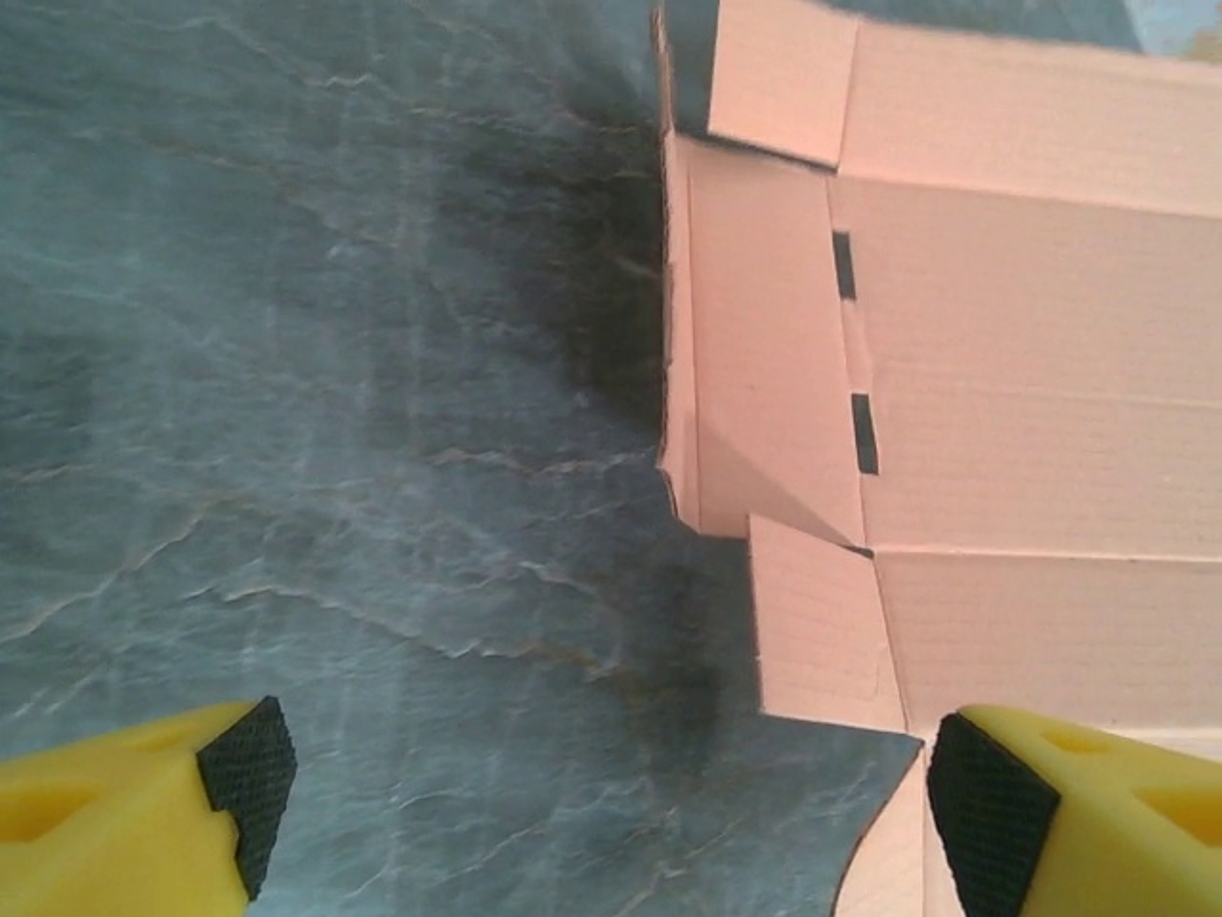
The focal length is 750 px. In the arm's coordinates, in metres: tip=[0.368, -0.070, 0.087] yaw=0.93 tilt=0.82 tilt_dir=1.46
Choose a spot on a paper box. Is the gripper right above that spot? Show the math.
Paper box: at (944, 239)
Where the gripper would land: (358, 616)
Offset right in the picture ≈ 0.139 m
Offset up in the picture ≈ 0.083 m
Picture right, in the arm's axes = (cos(yaw), sin(yaw)) = (cos(0.93), sin(0.93)) = (0.598, 0.802)
Picture up, in the arm's axes = (-sin(yaw), cos(yaw)) = (-0.802, 0.598)
Move = offset right × picture right + offset up × picture up = 0.139 × (0.598, 0.802) + 0.083 × (-0.802, 0.598) = (0.017, 0.161) m
Goal = tip + move = (0.368, -0.070) + (0.017, 0.161) = (0.385, 0.091) m
Distance to move = √(0.017² + 0.161²) = 0.162 m
Lined up (within 0.02 m)? 0.162 ≥ 0.02, so no
